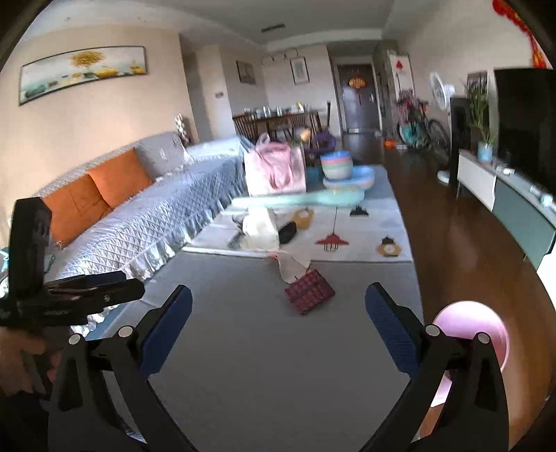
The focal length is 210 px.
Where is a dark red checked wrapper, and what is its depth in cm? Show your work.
Position in the image: (309, 292)
Endpoints: (297, 279), (318, 305)
Size in pixels = sqrt((318 - 297)**2 + (305 - 279)**2) = 33 px
Actual size ~ 5.6 cm
Distance = focal length * actual size / size in pixels = 210 * 5.6 / 33 = 35.6 cm
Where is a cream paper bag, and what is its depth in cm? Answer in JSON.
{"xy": [261, 228], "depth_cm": 54.8}
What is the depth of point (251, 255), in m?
0.496
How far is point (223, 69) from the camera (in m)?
2.755
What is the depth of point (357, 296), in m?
0.335
